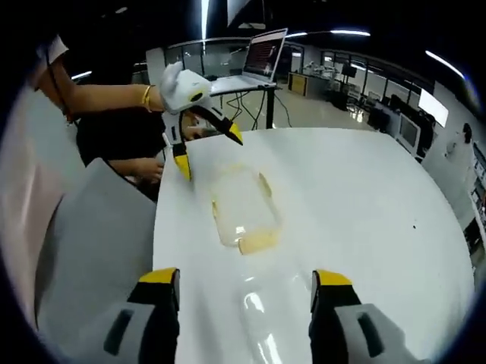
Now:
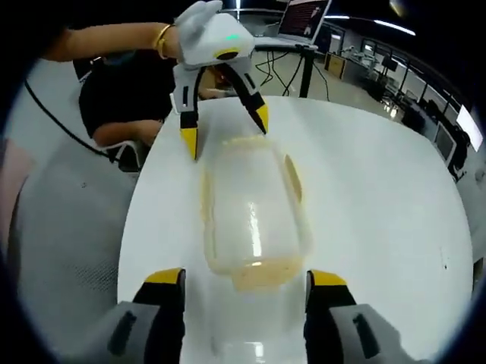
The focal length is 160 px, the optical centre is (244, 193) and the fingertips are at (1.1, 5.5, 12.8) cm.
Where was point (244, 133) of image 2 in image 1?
[227, 163]
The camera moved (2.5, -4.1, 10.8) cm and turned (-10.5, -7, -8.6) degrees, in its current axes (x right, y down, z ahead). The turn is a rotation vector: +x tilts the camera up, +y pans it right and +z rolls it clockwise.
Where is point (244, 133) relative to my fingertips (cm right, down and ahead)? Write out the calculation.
In image 1: (227, 163)
Lens distortion: too large to triangulate
Depth by eye ≈ 25.8 cm
Right of the camera ≈ 0.0 cm
Down from the camera ≈ -10.2 cm
Offset = (right, down, depth) - fingertips = (0.0, -10.2, 25.8) - (1.1, 5.5, 12.8) = (-1.1, -15.7, 13.0) cm
Is that point where the fingertips would close? no
